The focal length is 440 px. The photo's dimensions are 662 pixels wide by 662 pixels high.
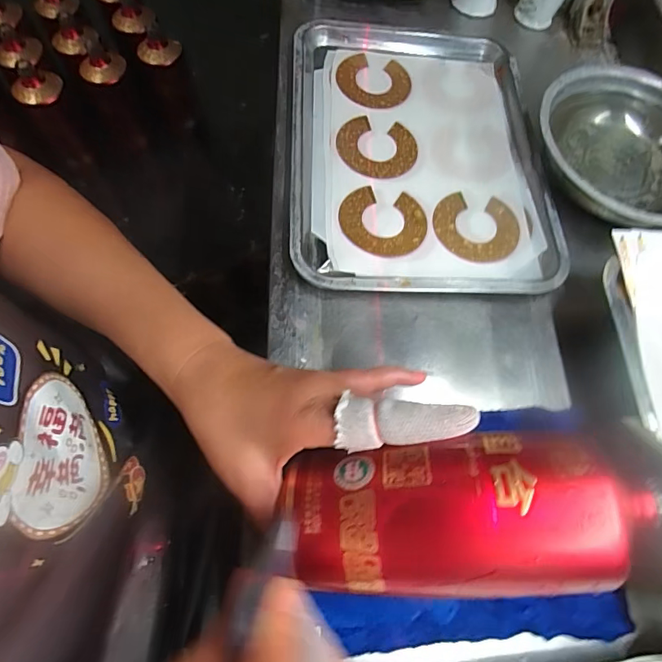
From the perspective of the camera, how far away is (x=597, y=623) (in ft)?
0.998

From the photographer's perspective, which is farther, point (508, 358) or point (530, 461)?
point (508, 358)

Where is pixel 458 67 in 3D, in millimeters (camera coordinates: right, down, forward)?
(154, -316, 520)

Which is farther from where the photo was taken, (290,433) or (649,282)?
(649,282)

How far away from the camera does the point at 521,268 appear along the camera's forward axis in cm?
39.9

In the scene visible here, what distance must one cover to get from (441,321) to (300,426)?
0.666 ft

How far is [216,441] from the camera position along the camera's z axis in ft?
0.811

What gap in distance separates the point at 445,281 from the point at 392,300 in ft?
0.164

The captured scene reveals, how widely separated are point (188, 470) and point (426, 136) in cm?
40.5

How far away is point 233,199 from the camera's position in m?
0.869

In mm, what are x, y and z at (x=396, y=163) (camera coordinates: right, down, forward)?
(68, -174, 455)

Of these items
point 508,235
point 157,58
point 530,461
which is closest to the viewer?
point 530,461

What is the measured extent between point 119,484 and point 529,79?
676mm

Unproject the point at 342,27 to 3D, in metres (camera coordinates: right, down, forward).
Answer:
(0.014, -0.357, 0.515)

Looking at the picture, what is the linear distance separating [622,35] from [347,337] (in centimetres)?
61.2

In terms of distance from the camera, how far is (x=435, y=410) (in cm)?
21.6

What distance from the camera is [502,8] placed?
22.61 inches

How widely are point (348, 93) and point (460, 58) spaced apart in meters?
0.153

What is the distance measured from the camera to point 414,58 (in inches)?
20.38

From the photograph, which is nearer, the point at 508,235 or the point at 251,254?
the point at 508,235

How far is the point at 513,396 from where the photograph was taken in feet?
1.192

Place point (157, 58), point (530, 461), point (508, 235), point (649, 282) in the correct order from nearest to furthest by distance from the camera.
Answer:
1. point (530, 461)
2. point (649, 282)
3. point (508, 235)
4. point (157, 58)

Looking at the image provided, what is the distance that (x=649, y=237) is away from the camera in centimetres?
35.8
